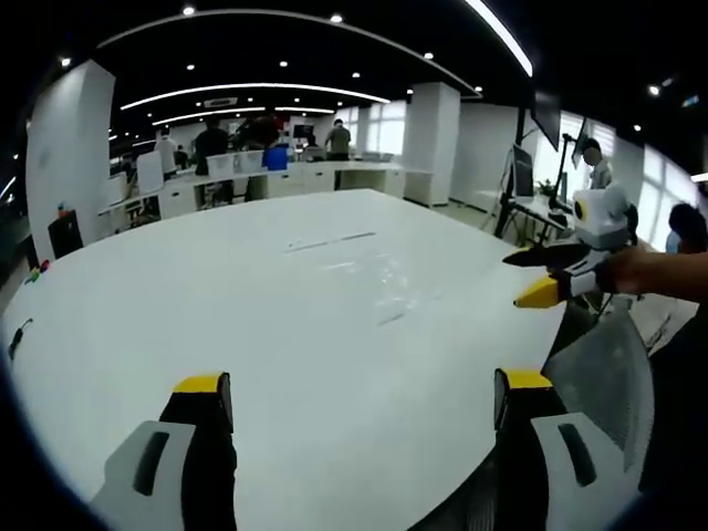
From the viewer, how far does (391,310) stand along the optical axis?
0.405 meters

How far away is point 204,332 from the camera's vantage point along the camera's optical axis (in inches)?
12.11

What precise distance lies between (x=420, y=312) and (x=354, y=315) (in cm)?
11.9

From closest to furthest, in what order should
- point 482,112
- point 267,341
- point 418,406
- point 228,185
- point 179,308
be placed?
point 418,406
point 267,341
point 179,308
point 228,185
point 482,112

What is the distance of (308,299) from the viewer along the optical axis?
415 millimetres

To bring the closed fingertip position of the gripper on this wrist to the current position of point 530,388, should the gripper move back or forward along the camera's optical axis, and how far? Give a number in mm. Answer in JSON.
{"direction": "back", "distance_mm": 56}

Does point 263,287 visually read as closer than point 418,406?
No

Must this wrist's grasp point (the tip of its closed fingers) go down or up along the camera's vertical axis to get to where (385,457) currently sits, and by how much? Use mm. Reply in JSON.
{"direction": "down", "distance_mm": 148}

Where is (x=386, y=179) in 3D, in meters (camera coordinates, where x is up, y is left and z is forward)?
(1.310, -0.402, 3.389)

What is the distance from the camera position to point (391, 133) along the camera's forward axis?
5.370m

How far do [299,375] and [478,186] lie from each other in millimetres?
5472

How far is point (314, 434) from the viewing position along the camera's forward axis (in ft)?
0.663

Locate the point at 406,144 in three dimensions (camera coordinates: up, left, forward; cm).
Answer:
(275.6, -105.1, 474.2)

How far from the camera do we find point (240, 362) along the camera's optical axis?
274 millimetres

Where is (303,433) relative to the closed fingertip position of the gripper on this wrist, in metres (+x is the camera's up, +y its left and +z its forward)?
(-0.131, 0.059, 0.077)

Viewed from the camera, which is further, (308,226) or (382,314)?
(308,226)

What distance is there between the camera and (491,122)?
3878 millimetres

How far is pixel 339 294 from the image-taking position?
1.426 feet

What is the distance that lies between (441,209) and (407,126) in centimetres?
208.7

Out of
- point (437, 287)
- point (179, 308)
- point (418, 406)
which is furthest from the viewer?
point (437, 287)

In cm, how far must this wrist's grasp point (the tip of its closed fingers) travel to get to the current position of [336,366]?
18.9

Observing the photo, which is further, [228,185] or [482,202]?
[482,202]

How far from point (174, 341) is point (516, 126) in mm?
5727

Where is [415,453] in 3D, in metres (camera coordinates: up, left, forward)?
(-0.199, -0.059, 0.186)

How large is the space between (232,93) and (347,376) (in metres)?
6.699

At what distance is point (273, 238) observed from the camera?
2.140 feet

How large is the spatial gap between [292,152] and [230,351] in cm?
507.1
